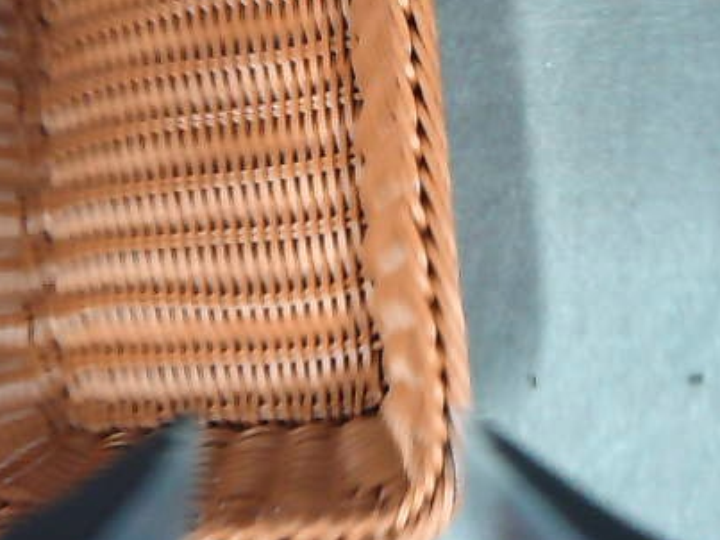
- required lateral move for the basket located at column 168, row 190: left
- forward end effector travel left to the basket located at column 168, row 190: 18 centimeters
